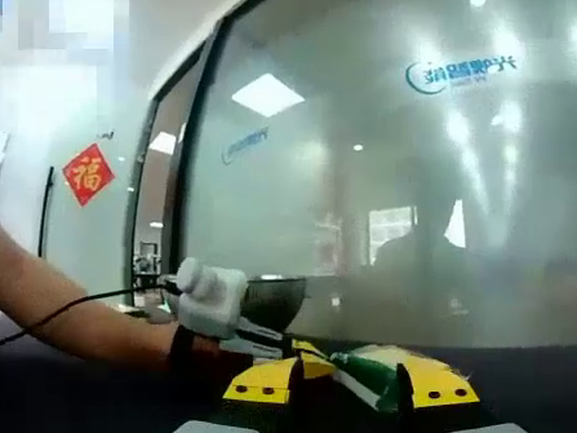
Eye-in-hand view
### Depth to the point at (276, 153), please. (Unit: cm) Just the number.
72.0

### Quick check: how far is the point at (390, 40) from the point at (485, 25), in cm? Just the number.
23.6

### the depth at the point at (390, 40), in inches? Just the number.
20.8

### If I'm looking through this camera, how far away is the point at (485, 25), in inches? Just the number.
14.3

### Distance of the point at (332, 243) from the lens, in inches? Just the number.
21.8

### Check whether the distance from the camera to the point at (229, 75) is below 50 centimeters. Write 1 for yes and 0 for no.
0

